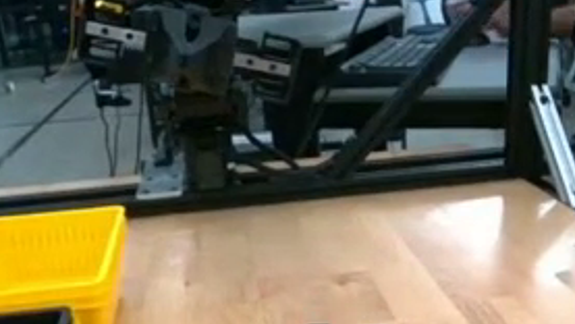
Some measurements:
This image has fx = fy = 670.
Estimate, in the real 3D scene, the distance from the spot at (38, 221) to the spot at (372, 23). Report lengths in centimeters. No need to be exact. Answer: ~87 cm
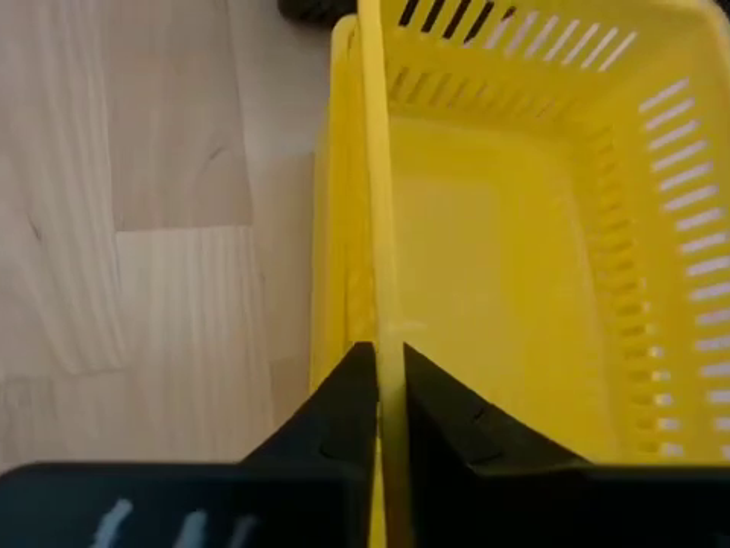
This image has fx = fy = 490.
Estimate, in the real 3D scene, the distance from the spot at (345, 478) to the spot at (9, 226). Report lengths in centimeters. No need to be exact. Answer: ~15 cm
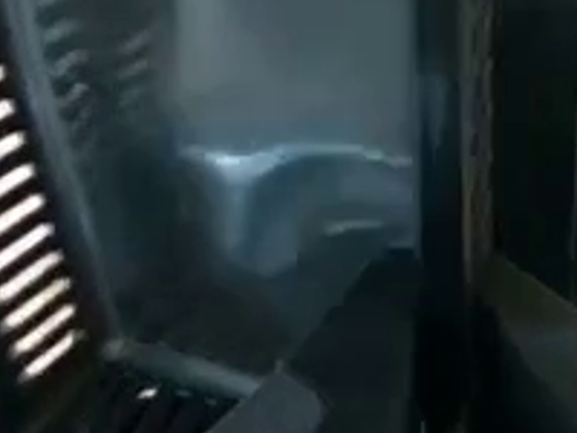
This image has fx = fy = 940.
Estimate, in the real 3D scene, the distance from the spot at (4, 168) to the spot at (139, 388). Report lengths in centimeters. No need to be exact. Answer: ~5 cm
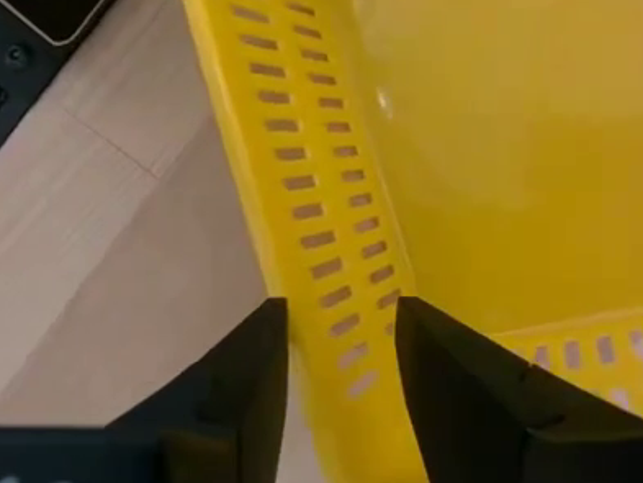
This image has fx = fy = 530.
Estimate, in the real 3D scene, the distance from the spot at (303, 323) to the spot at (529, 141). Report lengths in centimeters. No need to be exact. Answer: ~8 cm
